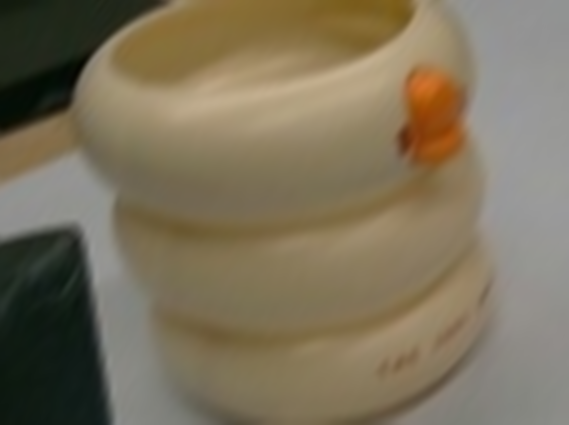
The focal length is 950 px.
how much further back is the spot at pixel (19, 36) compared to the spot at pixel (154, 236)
By about 158.9 cm.
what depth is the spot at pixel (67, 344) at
It's 8.9 cm away.
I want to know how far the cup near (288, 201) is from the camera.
Maybe 22.1 cm.
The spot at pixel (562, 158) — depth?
It's 36.6 cm away.
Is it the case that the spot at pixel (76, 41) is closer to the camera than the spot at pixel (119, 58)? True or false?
False
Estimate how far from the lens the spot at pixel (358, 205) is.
22.6 cm from the camera.
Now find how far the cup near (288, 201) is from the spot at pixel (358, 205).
Roughly 1.7 cm.
